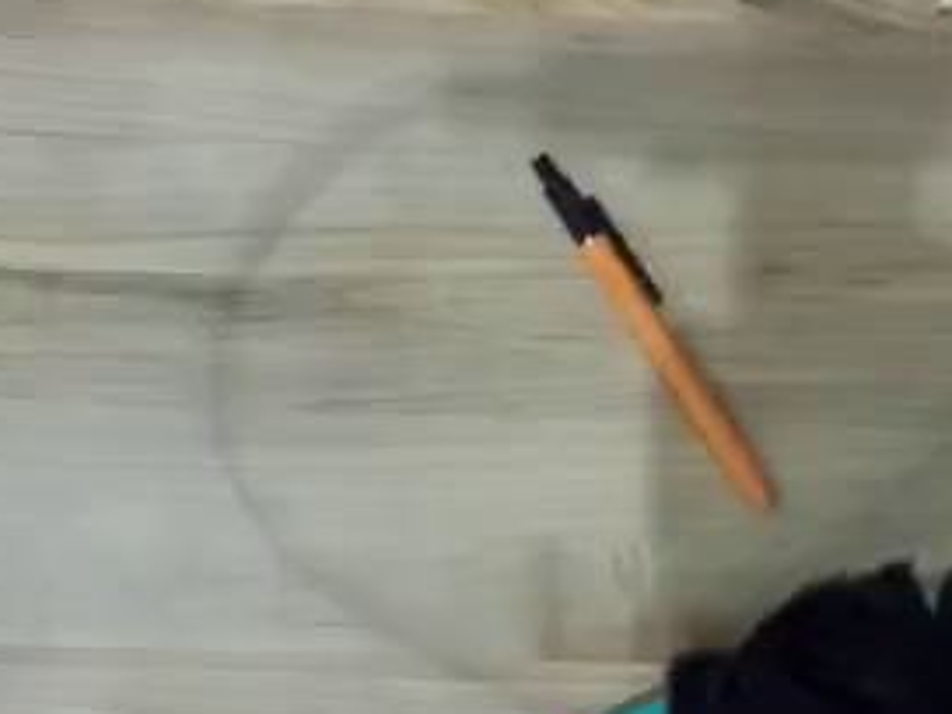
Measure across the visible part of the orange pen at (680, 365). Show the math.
True size ≈ 14.8 cm
Opposite edges: (540, 156), (773, 505)
Size in the image = √((773 - 540)² + (505 - 156)²) = 420 px
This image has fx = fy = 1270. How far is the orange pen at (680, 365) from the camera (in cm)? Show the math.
Distance = focal length × true size / size in the image = 1270 × 14.8 / 420 = 44.8 cm
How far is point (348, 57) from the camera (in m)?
0.44
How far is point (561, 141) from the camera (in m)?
0.44
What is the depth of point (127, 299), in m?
0.45
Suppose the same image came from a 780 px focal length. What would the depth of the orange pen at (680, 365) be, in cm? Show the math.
Distance = focal length × true size / size in the image = 780 × 14.8 / 420 = 27.5 cm
